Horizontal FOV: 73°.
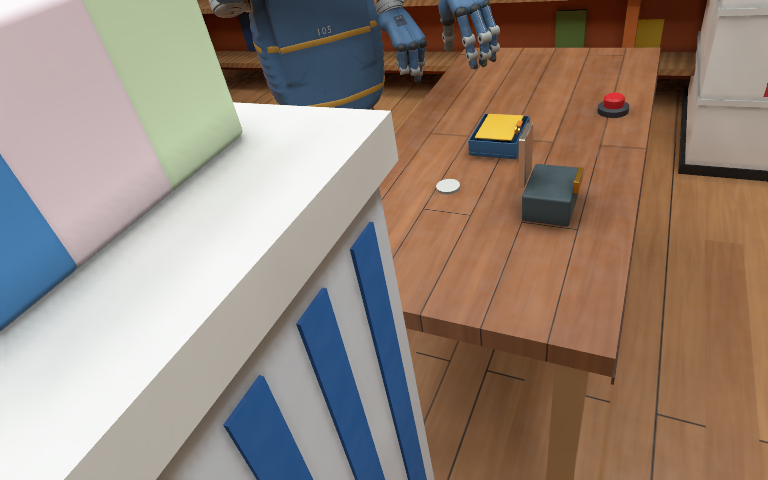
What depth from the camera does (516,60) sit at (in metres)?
1.919

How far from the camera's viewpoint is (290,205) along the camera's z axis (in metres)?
0.441

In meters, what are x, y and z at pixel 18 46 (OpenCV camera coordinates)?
(-0.243, -0.129, 0.349)

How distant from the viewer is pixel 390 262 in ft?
2.185

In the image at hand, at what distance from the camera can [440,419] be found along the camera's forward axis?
166.9 cm

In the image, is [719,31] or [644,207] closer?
[719,31]

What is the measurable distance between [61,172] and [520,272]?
2.811 feet

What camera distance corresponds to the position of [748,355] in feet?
5.504

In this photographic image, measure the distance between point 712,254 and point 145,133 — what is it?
218.4 cm

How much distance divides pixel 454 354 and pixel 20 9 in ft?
5.525

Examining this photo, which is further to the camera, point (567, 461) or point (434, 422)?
point (434, 422)

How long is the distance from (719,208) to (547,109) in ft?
3.866

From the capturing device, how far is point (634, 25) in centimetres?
278.4

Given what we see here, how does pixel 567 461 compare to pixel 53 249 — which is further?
pixel 567 461

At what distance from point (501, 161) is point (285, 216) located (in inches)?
41.89

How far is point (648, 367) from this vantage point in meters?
1.699

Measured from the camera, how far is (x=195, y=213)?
17.89 inches

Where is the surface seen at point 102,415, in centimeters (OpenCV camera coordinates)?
(-16.1, 10.0, 29.9)

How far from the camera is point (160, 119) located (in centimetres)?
46.0

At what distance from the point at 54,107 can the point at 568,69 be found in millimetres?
1727

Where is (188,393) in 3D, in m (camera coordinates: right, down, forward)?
(-0.128, 0.101, 0.344)

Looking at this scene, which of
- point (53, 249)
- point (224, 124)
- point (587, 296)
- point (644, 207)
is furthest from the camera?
point (644, 207)

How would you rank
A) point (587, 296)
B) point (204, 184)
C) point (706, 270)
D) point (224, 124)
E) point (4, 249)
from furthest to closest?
point (706, 270) > point (587, 296) > point (224, 124) > point (204, 184) > point (4, 249)
